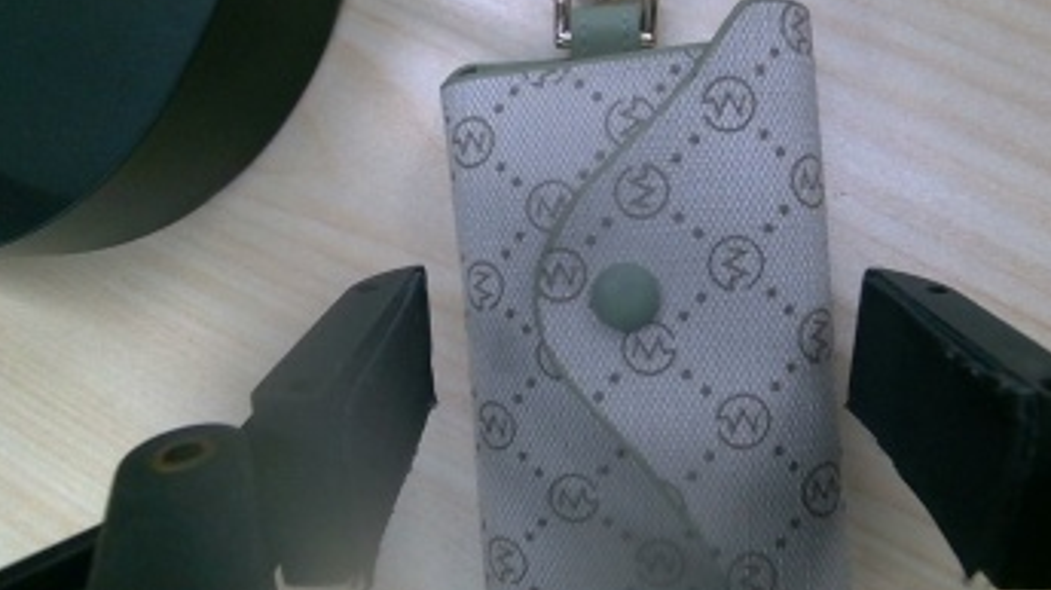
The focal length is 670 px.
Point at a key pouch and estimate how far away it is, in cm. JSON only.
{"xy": [633, 154], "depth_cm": 10.1}
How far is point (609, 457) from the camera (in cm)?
10.9
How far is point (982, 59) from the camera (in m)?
0.12
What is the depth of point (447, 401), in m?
0.14
